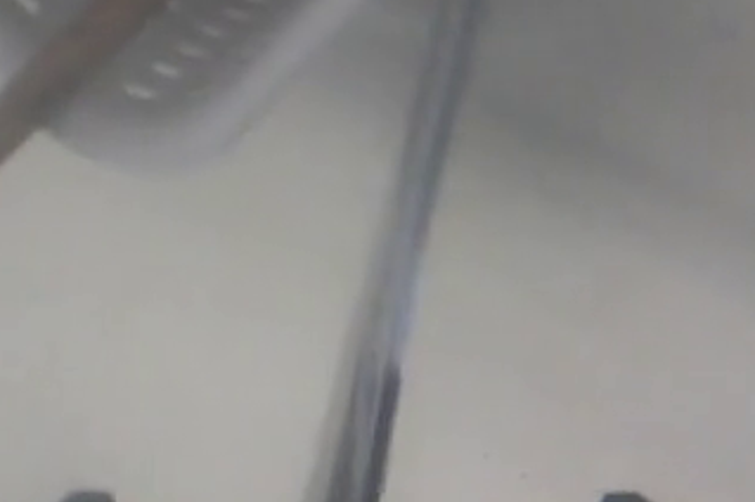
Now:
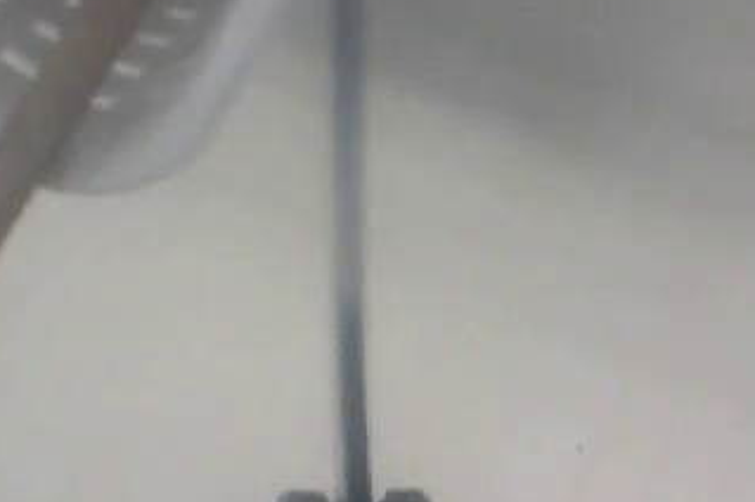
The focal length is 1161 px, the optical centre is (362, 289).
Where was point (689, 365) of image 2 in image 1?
[618, 390]
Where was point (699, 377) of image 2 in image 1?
[626, 402]
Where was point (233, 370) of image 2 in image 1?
[202, 367]
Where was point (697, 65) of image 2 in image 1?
[643, 119]
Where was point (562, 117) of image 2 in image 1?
[523, 156]
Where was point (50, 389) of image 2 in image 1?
[27, 374]
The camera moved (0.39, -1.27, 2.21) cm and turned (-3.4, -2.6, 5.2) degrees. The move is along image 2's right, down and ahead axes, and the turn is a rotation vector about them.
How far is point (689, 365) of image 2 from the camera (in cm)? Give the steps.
In image 1: (618, 390)
Lens distortion: small
Without the rotation = (618, 390) rotated by (3.4, 2.6, -5.2) degrees = (678, 296)
Disparity in y = 296 - 365 = -69 px
Pixels from centre = 296 - 289 = 7 px
Depth = (focal length * move down - pixels from centre * move ahead) / disparity = (1161 * (-1.27) - 7 * 2.21) / (-69) = (-1474.47 - 15.47) / (-69) = -1489.94 / (-69) = 21.6 cm
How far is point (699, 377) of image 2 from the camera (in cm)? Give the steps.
In image 1: (626, 402)
Lens distortion: small
Without the rotation = (626, 402) rotated by (3.4, 2.6, -5.2) degrees = (687, 307)
Disparity in y = 307 - 377 = -70 px
Pixels from centre = 307 - 289 = 18 px
Depth = (focal length * move down - pixels from centre * move ahead) / disparity = (1161 * (-1.27) - 18 * 2.21) / (-70) = (-1474.47 - 39.78) / (-70) = -1514.25 / (-70) = 21.6 cm
